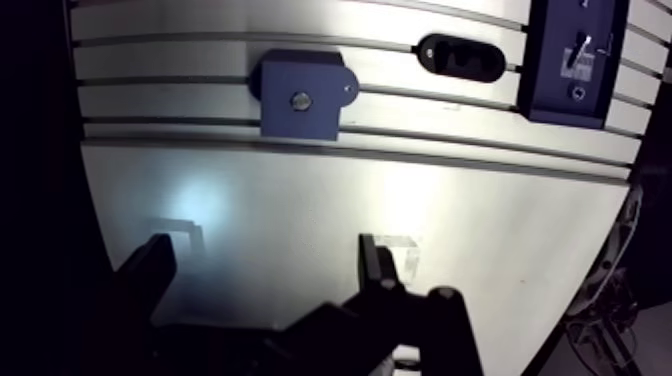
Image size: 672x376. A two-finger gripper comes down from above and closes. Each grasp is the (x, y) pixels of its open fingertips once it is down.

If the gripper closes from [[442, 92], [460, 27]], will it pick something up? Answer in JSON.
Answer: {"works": true}

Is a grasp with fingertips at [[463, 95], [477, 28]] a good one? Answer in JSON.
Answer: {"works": true}

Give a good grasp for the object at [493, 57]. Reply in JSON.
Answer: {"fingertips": [[456, 86], [468, 35]]}

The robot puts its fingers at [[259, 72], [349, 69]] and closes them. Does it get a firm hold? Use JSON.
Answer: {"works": true}

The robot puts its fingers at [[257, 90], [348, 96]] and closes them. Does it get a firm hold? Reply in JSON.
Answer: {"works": true}

